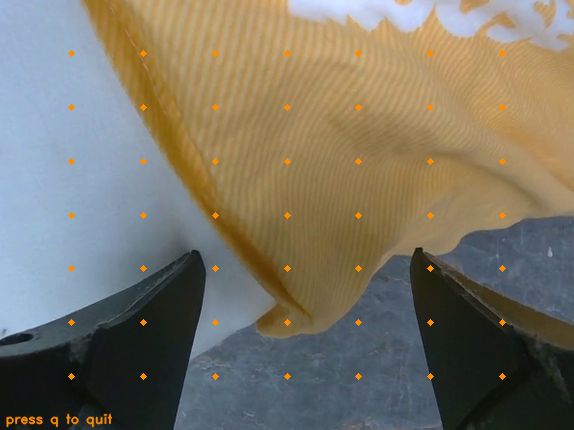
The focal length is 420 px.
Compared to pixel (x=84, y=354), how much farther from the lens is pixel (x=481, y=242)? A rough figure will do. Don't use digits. thirty-one centimetres
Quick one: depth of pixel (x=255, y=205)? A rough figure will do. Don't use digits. fourteen centimetres
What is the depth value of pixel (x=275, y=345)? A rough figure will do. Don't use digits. thirty-one centimetres
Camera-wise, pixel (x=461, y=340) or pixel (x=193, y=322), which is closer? pixel (x=461, y=340)
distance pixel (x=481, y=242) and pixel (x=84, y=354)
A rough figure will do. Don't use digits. thirty-eight centimetres
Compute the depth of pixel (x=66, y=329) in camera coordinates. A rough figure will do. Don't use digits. eight centimetres
